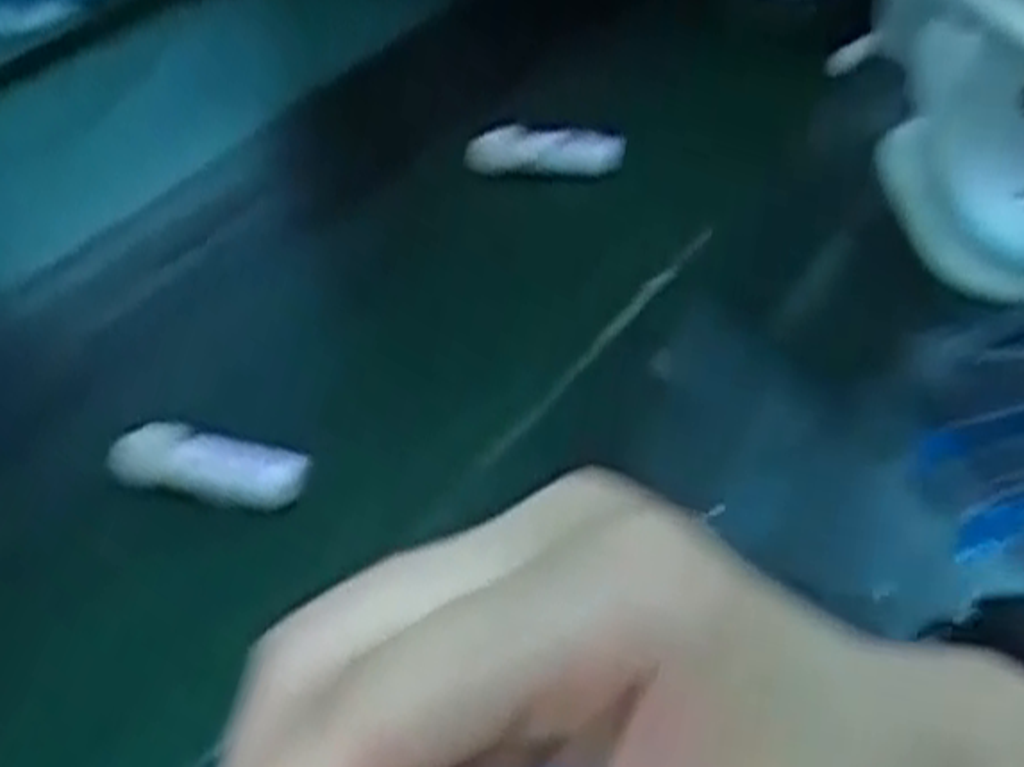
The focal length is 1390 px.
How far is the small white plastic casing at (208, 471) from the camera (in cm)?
49.2
